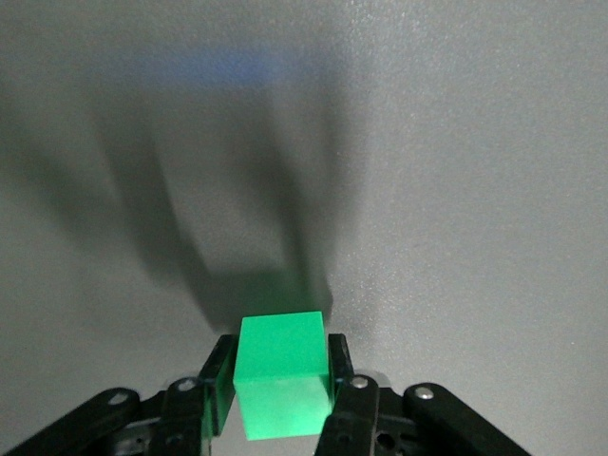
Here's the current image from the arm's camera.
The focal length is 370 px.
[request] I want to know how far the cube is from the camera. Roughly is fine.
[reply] 13cm
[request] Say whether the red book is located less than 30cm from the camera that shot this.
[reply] I can't spot any red book.
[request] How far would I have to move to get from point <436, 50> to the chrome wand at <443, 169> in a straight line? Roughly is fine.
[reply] I can't see the chrome wand here.
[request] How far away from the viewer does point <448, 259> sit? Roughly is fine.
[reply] 15cm
